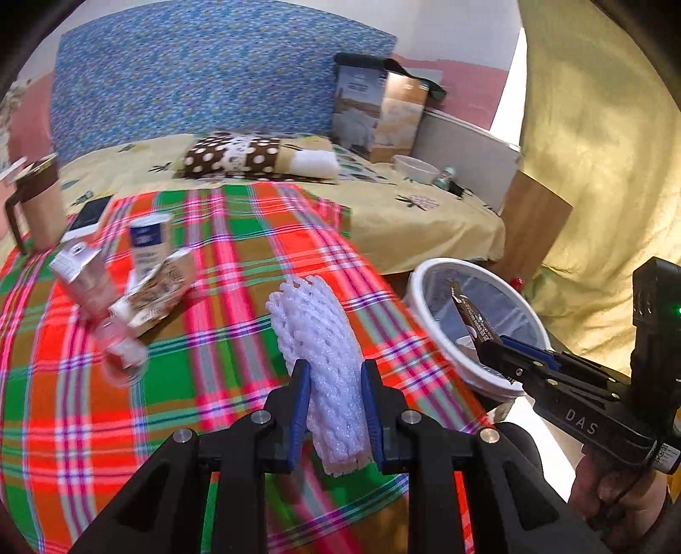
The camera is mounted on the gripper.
farther from lens, the spot at (420,96) or the spot at (310,251):
spot at (420,96)
front-most of the spot at (267,280), the spot at (359,405):
spot at (359,405)
the spot at (267,390) camera depth (centimeters):
17.8
the spot at (437,408) depth (from camera) (centimeters):
19.1
